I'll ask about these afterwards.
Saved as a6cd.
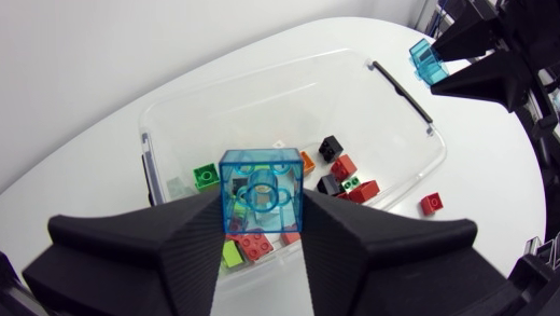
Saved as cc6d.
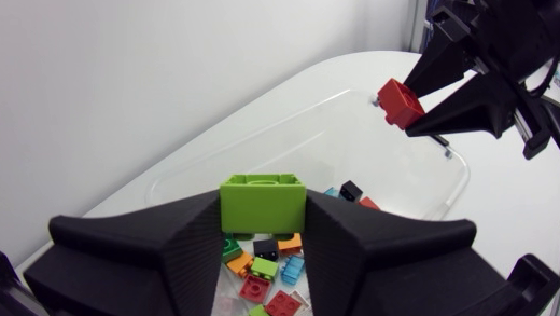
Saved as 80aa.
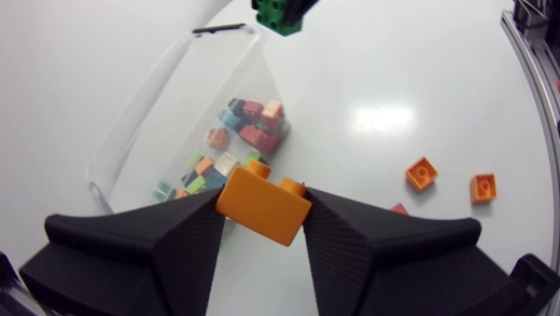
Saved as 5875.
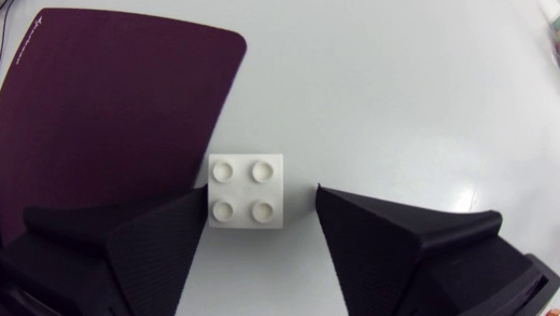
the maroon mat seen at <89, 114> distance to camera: 11.7 cm.
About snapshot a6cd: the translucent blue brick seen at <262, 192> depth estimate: 8.8 cm.
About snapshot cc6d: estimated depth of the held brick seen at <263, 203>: 8.8 cm.
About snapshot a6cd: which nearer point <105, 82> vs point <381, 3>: Point <105, 82>.
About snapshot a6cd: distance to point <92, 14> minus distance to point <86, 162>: -9.8 cm.
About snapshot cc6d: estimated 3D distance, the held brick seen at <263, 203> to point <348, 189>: 29.6 cm.
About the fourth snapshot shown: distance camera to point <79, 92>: 11.8 cm.
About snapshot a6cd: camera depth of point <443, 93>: 16.1 cm.
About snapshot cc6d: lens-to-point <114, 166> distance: 40.8 cm.
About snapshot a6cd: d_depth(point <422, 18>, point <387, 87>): 42.4 cm.
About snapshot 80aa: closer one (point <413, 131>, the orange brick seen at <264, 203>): The orange brick seen at <264, 203>.
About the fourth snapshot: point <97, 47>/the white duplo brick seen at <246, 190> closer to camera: The white duplo brick seen at <246, 190>.
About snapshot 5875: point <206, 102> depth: 12.2 cm.
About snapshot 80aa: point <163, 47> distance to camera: 62.6 cm.
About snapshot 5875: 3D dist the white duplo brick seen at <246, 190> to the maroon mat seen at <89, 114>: 11.1 cm.
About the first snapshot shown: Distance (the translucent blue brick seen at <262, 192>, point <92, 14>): 41.4 cm.
